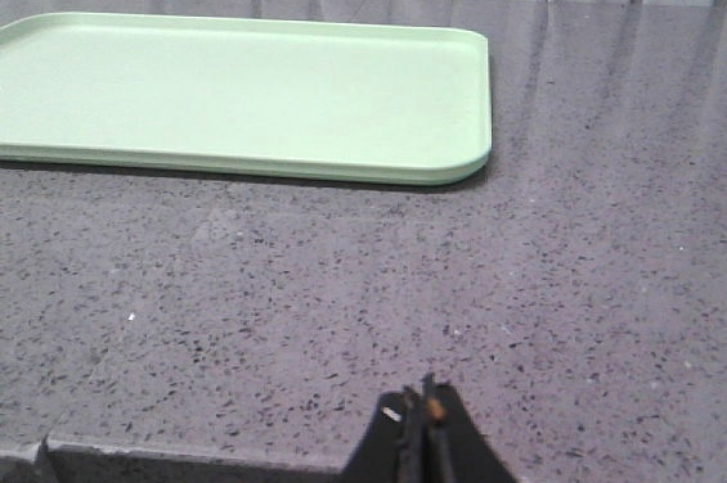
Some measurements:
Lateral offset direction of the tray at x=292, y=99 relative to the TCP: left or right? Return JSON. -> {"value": "left"}
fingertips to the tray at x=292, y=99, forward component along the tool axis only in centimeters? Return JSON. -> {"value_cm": 31.3}
